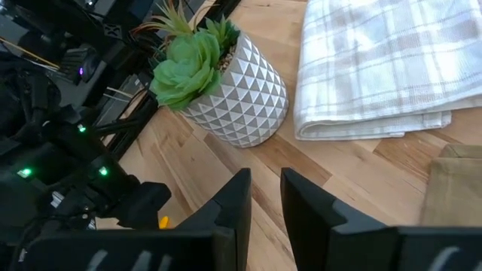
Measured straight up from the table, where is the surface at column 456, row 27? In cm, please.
2.1 cm
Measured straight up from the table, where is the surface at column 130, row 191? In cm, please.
10.7 cm
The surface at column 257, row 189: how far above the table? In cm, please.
0.0 cm
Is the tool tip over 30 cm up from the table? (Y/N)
N
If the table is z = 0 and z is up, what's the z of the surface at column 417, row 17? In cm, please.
2.4 cm
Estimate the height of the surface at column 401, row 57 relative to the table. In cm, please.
2.4 cm
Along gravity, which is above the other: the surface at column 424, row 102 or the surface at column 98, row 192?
The surface at column 98, row 192
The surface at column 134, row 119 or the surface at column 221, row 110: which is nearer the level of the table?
The surface at column 134, row 119
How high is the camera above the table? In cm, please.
27.0 cm
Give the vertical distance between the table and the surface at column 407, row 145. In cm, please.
0.0 cm
